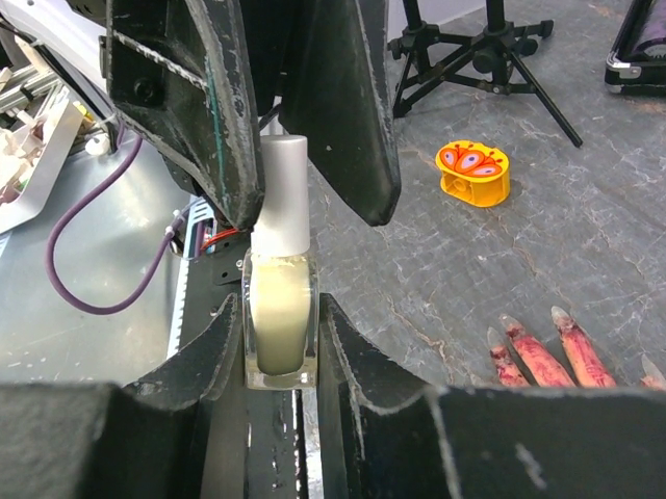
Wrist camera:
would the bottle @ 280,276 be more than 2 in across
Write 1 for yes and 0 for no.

0

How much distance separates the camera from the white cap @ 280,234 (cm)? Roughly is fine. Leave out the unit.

12

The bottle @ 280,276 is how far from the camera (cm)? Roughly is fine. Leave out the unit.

12

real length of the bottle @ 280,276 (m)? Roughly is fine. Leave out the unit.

0.07

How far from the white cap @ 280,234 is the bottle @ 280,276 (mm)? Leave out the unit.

11

